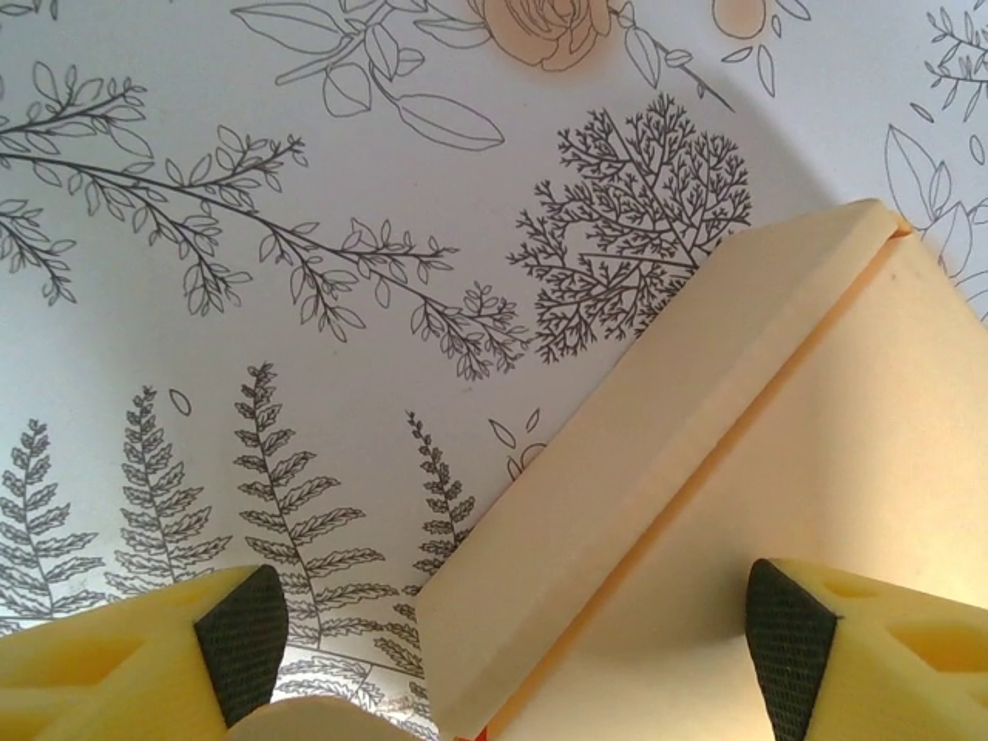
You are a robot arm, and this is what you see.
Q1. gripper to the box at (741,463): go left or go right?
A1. right

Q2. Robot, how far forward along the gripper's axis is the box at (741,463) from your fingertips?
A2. 7 millimeters

